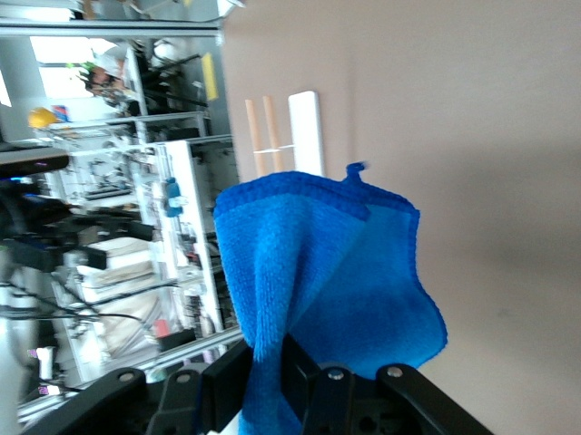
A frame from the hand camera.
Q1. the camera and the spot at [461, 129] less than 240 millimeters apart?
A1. No.

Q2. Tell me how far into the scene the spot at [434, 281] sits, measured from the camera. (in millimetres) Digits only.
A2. 607

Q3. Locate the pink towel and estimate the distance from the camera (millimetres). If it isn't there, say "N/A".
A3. N/A

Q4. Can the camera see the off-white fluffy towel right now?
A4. No.

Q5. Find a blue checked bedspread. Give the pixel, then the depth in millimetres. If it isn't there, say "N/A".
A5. N/A

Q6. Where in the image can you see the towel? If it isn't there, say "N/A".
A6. [318, 271]

